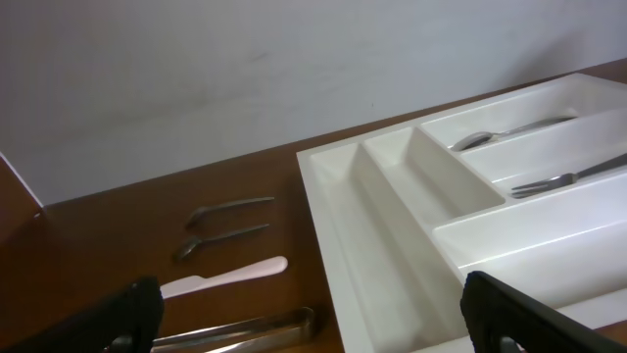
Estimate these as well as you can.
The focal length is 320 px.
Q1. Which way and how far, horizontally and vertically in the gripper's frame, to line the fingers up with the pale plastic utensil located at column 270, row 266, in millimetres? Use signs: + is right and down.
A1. [-47, 165]

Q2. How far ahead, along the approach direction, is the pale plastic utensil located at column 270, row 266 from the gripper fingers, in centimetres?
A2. 19.5

